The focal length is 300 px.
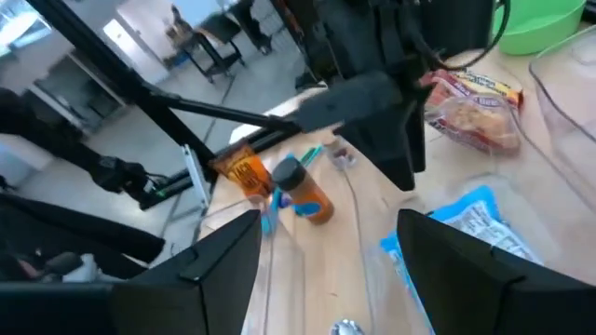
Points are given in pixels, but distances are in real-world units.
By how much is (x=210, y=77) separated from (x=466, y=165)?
15.518 feet

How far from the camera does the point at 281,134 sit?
675mm

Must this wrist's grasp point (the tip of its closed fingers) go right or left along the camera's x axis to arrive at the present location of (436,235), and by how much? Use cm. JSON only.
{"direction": "right", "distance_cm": 2.7}

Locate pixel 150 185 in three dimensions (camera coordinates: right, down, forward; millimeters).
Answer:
(-412, 45, 829)

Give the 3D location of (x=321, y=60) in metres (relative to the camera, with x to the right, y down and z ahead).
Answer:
(0.041, -0.197, 0.546)

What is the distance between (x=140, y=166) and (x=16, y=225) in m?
0.539

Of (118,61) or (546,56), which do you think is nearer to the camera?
(546,56)

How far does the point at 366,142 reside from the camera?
0.234m

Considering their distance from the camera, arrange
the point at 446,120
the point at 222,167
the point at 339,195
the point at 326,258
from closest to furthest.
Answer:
the point at 446,120, the point at 326,258, the point at 339,195, the point at 222,167

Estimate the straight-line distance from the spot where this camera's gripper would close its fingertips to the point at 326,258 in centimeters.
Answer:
31.2

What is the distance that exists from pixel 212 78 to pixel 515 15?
4.612m

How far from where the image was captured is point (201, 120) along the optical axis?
4.011m

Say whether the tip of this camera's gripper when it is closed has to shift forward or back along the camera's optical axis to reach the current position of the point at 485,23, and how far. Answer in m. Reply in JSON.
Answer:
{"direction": "forward", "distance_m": 0.076}

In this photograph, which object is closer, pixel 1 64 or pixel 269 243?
pixel 269 243

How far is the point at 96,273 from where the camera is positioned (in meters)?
0.945

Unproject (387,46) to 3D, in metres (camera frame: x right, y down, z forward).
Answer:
(0.063, -0.087, 0.212)

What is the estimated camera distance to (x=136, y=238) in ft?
4.219

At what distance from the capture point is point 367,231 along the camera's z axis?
0.397 m

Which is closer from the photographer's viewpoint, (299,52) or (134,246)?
(134,246)

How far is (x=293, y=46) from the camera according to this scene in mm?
2705

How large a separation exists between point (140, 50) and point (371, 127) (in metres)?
5.456

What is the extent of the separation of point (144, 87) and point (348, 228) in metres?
0.492

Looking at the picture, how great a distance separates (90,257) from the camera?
0.974 m

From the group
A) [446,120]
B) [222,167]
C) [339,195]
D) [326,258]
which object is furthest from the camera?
[222,167]

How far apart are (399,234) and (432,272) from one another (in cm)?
2.3

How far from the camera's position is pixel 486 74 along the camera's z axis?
474 mm

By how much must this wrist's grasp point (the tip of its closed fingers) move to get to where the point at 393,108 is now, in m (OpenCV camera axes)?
(0.055, -0.061, 0.099)
